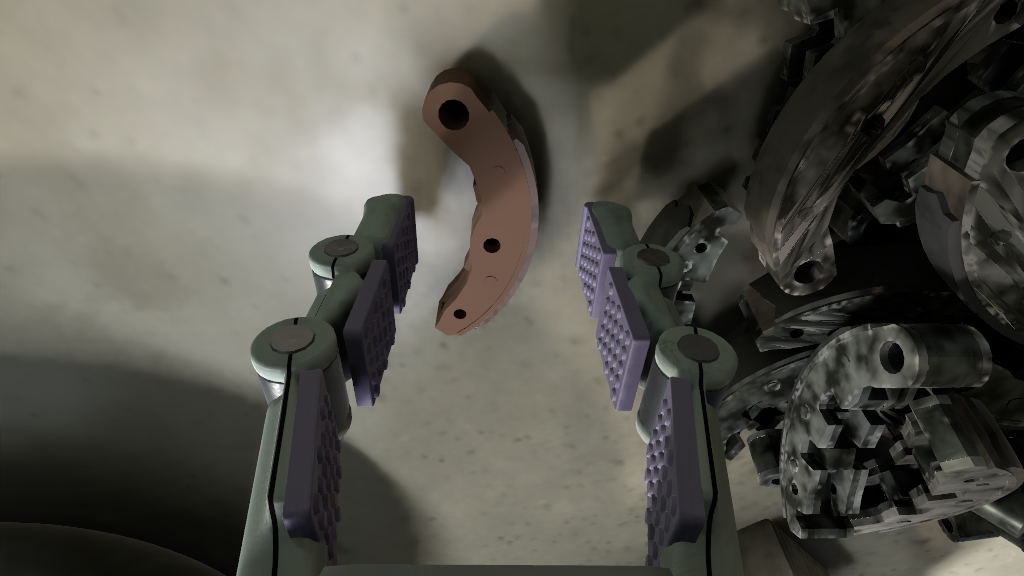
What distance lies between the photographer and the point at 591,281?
0.445 ft

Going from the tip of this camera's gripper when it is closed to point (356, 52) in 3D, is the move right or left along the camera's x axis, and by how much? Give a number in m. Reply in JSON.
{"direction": "left", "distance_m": 0.038}

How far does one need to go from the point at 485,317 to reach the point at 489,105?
69 millimetres

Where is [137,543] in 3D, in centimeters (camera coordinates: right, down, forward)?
(-18.7, 12.8, 25.5)

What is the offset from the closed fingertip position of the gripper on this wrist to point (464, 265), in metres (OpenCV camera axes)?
(-0.012, 0.000, 0.027)

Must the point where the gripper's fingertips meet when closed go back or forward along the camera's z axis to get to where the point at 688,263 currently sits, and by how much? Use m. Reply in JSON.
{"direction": "forward", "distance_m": 0.019}

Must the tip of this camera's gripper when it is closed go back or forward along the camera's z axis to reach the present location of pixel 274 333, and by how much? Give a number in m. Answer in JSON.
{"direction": "back", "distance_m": 0.046}

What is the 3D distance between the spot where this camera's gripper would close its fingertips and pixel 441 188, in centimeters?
3.8

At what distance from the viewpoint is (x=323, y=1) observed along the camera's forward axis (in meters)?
0.131

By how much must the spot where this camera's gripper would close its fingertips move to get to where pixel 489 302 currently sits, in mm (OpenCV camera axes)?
(-4, 12, 31)

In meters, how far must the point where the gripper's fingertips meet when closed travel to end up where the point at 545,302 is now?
0.055

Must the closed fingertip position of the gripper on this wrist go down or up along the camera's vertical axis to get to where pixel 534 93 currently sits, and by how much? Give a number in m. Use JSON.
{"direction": "up", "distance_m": 0.048}

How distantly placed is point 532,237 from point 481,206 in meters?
0.019

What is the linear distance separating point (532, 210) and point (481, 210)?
0.052 ft

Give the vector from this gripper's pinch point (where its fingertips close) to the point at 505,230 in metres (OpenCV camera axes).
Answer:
(0.002, -0.010, 0.014)

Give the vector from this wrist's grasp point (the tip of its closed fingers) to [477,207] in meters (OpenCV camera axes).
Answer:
(-0.007, -0.019, 0.023)

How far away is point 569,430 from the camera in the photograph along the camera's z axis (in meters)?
0.235

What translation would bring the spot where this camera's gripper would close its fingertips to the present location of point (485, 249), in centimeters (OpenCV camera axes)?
(-0.4, -0.5, 1.9)

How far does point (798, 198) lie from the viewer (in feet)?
0.424

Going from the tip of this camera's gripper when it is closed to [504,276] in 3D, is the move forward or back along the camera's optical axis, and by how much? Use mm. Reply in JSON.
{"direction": "forward", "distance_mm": 24}
